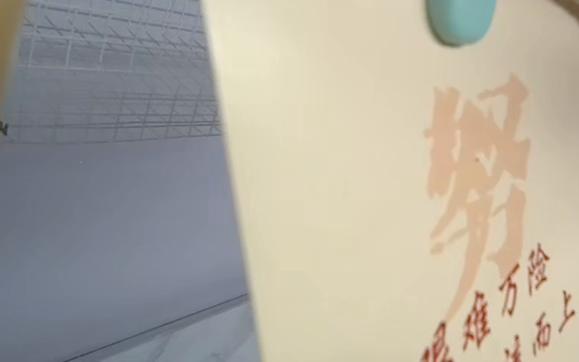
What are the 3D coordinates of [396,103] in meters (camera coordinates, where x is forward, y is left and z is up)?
(0.067, -0.015, 0.010)

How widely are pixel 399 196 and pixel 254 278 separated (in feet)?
0.076

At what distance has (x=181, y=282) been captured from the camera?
24.56 inches

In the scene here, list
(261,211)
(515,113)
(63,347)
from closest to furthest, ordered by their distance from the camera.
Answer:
(261,211) < (515,113) < (63,347)

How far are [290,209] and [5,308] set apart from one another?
502 millimetres

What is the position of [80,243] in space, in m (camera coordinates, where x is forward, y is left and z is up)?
(0.510, 0.170, -0.050)

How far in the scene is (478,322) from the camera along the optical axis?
0.272 ft

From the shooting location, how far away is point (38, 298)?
516mm

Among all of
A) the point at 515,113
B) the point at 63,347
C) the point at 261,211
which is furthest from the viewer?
the point at 63,347

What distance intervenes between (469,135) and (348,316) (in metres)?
0.034

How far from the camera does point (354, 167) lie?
63 millimetres

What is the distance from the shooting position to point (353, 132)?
0.063m

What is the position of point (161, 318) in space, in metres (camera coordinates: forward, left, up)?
(0.632, 0.131, -0.143)

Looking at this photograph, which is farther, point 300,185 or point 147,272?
point 147,272

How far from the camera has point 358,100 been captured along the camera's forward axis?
6.3 centimetres

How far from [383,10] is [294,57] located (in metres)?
0.016

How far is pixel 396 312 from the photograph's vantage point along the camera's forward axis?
0.071 metres

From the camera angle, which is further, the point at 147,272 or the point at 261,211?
the point at 147,272

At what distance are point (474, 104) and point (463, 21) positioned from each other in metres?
0.015

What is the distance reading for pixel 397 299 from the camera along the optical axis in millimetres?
70

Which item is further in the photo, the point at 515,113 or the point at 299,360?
the point at 515,113

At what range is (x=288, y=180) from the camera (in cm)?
5.8

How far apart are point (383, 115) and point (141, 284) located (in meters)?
0.552
